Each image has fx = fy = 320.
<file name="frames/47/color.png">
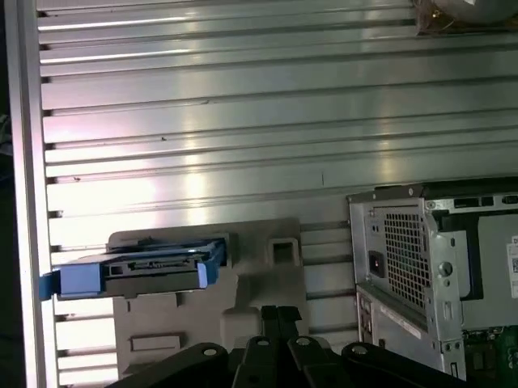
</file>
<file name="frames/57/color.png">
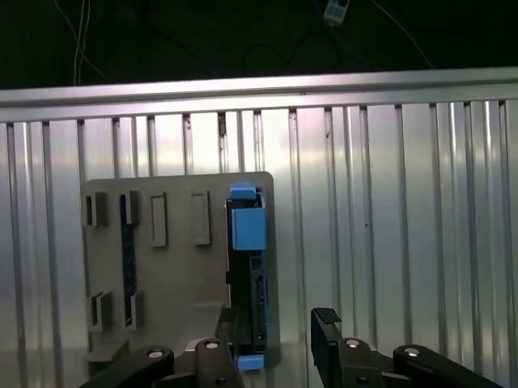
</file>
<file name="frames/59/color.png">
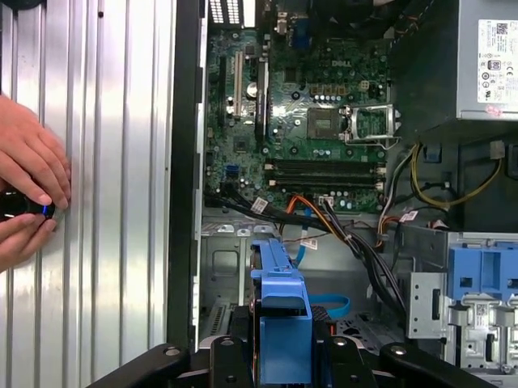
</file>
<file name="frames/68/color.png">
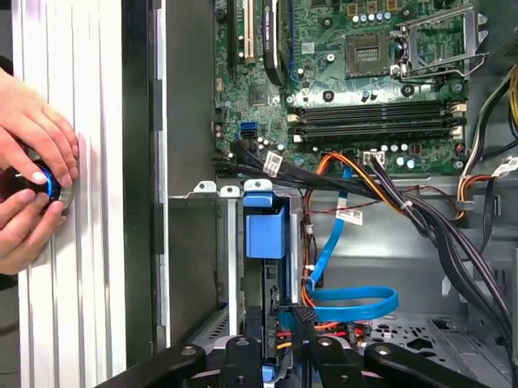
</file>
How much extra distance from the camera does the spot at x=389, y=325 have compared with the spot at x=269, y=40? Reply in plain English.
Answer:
42 millimetres farther.
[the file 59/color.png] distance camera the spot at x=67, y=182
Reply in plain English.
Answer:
439 millimetres, roughly.
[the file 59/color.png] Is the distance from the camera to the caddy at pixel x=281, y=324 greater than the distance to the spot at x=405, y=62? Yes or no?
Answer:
no
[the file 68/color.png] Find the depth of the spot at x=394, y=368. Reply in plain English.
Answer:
It's about 100 millimetres away.
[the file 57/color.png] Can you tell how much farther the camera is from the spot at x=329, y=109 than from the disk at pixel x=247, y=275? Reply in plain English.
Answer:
Something like 163 millimetres.
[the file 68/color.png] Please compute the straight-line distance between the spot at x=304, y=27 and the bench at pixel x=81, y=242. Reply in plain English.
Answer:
Approximately 353 millimetres.
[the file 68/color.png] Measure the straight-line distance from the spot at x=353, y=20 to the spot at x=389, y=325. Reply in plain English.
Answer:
Close to 305 millimetres.
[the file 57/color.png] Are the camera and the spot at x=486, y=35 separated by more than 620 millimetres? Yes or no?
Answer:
yes
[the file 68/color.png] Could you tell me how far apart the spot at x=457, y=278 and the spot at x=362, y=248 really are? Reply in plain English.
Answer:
~127 millimetres
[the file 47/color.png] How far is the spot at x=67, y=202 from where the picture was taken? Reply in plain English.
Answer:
Looks like 372 millimetres.
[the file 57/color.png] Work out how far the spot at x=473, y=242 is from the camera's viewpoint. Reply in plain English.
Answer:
It's about 366 millimetres away.
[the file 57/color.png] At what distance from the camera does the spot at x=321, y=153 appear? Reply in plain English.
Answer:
362 millimetres or so.
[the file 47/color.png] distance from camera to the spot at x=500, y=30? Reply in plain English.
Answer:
Somewhere near 389 millimetres.
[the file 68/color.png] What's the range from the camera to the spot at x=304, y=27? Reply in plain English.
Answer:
Around 328 millimetres.
